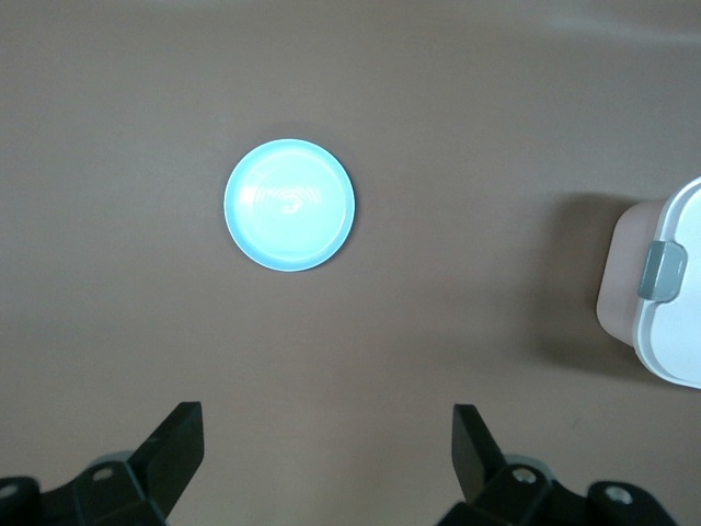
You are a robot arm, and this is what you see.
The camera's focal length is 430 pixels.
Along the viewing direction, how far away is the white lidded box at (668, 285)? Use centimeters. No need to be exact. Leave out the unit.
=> 45
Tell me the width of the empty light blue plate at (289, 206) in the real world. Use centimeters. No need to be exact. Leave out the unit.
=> 19
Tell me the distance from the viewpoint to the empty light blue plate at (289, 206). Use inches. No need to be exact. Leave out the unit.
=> 24
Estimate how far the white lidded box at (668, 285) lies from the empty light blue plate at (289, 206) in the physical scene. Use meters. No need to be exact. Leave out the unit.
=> 0.47
